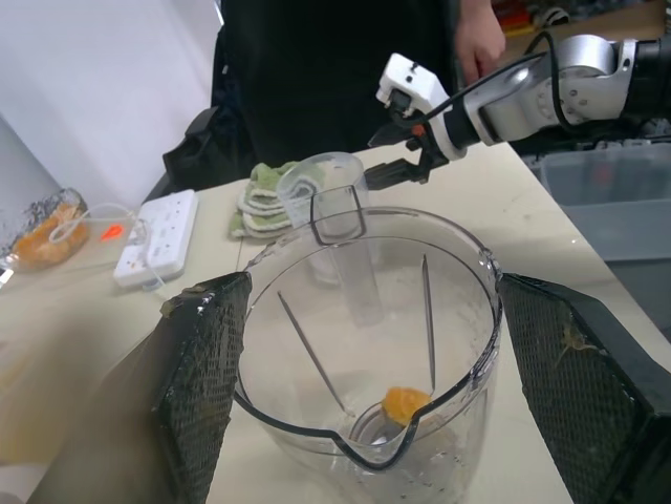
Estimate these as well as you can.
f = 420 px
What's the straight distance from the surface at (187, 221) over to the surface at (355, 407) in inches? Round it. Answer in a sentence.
The distance of the surface at (187, 221) from the surface at (355, 407) is about 16 inches.
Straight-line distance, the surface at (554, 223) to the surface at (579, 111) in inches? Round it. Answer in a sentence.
The Euclidean distance from the surface at (554, 223) to the surface at (579, 111) measures 6 inches.
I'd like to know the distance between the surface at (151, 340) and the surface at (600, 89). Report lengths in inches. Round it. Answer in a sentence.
Going straight from the surface at (151, 340) to the surface at (600, 89) covers 14 inches.
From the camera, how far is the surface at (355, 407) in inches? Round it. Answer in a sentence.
The estimated depth of the surface at (355, 407) from the camera is 13 inches.
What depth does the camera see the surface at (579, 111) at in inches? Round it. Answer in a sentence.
Judging by eye, the surface at (579, 111) is 13 inches from the camera.
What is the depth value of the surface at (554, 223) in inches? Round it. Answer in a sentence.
The camera depth at the surface at (554, 223) is 18 inches.
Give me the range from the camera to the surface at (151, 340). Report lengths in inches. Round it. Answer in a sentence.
The surface at (151, 340) has a depth from the camera of 3 inches.
